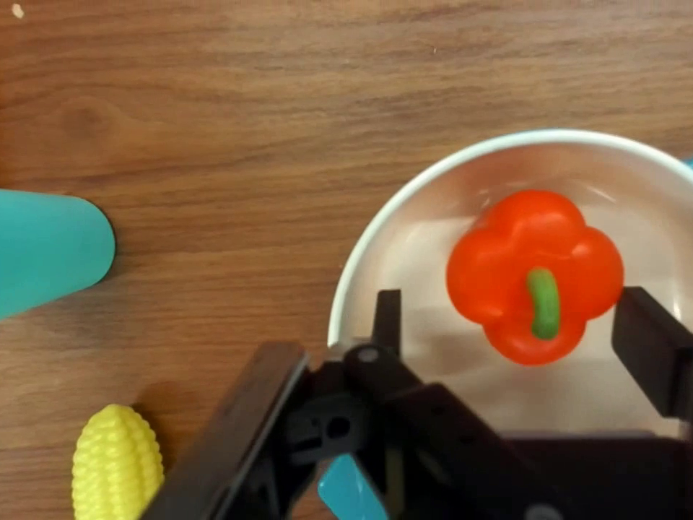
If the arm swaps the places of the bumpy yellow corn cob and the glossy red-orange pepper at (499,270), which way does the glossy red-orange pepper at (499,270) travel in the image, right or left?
left

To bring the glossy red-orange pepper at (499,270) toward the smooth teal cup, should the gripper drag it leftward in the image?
yes

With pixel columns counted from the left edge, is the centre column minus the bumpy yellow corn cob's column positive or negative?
positive

